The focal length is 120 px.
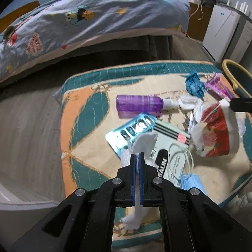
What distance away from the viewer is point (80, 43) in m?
0.432

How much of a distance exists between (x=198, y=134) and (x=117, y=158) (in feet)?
0.443

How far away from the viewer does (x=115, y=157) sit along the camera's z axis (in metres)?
0.196

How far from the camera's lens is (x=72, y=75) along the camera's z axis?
2.202 feet

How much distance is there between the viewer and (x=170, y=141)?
18.2cm

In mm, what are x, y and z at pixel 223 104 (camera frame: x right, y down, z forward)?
(135, -32, 125)

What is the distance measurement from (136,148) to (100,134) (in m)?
0.117

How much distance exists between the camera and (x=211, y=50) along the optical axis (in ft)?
2.293

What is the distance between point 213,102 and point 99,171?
1.002 ft

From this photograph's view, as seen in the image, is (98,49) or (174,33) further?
(98,49)

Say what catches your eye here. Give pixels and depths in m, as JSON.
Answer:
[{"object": "red paper cup", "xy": [215, 132], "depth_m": 0.139}]

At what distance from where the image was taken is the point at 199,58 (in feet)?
2.447

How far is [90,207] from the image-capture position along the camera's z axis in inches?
2.47

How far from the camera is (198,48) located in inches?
33.41

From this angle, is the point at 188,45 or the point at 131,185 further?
the point at 188,45

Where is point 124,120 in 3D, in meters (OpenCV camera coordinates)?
(-0.002, -0.011, 0.232)

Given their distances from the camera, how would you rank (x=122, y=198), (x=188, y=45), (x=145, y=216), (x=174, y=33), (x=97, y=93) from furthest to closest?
(x=188, y=45)
(x=174, y=33)
(x=97, y=93)
(x=145, y=216)
(x=122, y=198)

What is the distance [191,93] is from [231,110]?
0.146 metres
